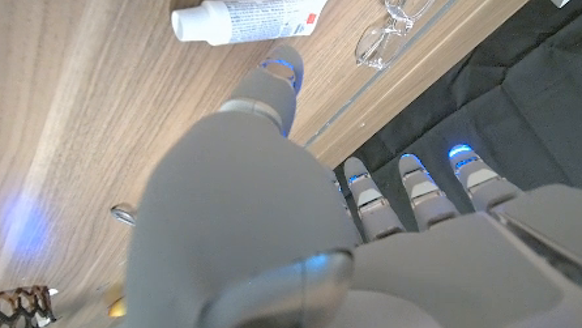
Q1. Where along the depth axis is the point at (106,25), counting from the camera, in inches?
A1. 6.8in or so.

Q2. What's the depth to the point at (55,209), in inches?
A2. I'd estimate 11.6in.

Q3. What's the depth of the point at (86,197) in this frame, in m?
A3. Somewhere near 0.304m.

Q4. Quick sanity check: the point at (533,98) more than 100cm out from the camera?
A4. no

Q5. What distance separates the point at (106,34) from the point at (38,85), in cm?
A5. Just about 4.9cm.

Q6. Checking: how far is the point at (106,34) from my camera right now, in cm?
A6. I'd estimate 17.7cm.

